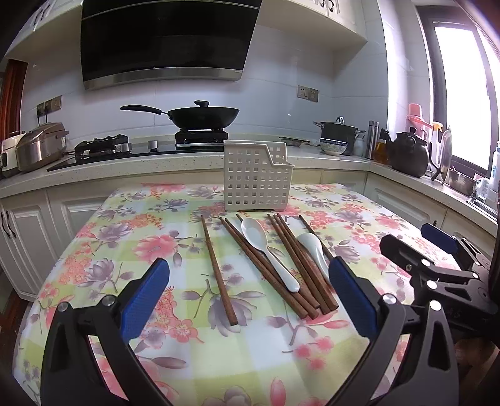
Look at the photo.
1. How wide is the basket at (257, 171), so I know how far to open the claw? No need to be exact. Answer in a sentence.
In reality, the basket at (257, 171) is 14 cm wide.
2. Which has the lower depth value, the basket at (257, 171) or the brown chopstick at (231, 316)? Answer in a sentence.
Looking at the basket at (257, 171) and the brown chopstick at (231, 316), the camera sits closer to the brown chopstick.
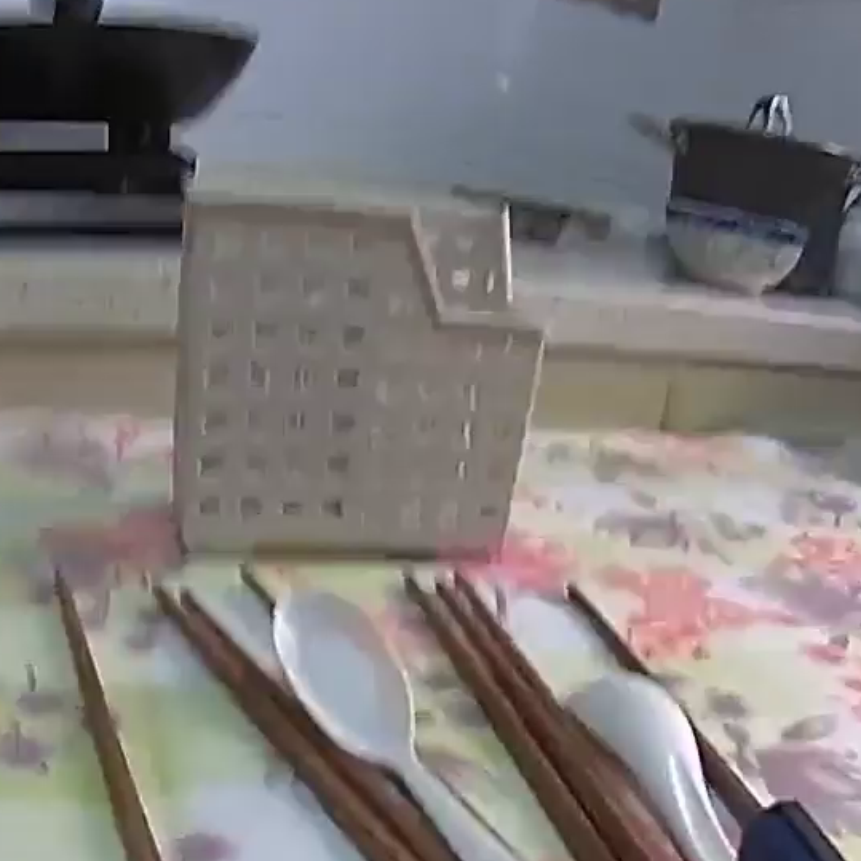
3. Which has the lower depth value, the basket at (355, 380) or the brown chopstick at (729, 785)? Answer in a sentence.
Looking at the basket at (355, 380) and the brown chopstick at (729, 785), the camera sits closer to the brown chopstick.
